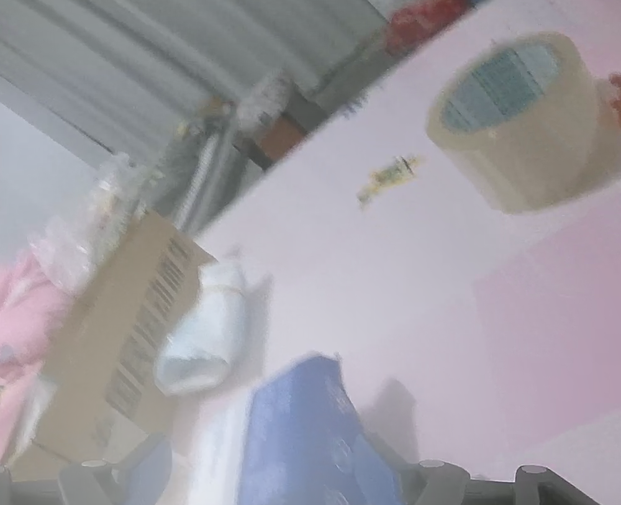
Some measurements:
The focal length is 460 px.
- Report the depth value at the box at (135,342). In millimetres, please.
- Roughly 378mm
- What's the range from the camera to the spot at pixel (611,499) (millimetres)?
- Roughly 106mm
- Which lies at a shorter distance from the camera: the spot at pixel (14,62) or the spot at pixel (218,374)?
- The spot at pixel (218,374)
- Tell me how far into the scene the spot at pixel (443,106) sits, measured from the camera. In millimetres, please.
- Roughly 243mm
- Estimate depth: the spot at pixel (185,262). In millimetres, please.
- Roughly 487mm
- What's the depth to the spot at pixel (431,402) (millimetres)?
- Roughly 189mm
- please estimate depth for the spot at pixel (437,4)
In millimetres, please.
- Roughly 1762mm
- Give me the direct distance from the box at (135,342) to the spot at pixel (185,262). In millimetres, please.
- Roughly 129mm
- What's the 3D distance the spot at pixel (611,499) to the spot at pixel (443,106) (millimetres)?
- Roughly 206mm
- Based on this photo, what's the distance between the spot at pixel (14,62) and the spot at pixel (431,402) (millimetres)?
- Roughly 3507mm
